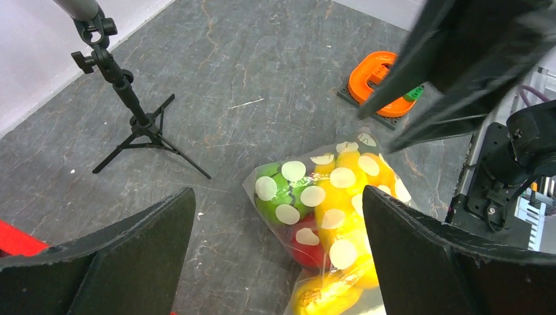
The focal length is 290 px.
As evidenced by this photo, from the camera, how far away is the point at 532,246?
1.412 ft

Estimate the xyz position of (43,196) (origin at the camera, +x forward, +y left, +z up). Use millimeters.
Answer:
(449, 363, -60)

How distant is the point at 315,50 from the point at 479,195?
410mm

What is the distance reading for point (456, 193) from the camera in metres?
0.476

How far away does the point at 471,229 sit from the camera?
1.448ft

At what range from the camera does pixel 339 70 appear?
0.589m

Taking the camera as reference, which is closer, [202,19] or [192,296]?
[192,296]

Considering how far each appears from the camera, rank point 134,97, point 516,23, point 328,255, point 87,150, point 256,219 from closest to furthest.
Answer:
1. point 516,23
2. point 328,255
3. point 134,97
4. point 256,219
5. point 87,150

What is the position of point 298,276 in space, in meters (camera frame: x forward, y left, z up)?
(0.386, -0.028, -0.158)

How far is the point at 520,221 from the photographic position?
446mm

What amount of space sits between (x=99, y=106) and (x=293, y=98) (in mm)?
357

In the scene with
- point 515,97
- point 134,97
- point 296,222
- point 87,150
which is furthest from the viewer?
point 515,97

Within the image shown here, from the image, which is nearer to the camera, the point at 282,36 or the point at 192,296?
the point at 192,296

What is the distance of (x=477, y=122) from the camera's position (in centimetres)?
23.1

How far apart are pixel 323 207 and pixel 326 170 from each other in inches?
1.80

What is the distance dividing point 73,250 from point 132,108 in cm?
35.8

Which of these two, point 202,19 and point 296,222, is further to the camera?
point 202,19

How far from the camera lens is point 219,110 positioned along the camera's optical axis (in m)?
0.534

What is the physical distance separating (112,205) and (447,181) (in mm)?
539

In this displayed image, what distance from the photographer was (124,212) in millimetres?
440

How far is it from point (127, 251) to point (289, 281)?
1.163ft

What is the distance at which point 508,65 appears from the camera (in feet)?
0.578

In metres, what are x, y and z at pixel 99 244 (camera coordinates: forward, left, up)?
(0.079, 0.049, -0.024)
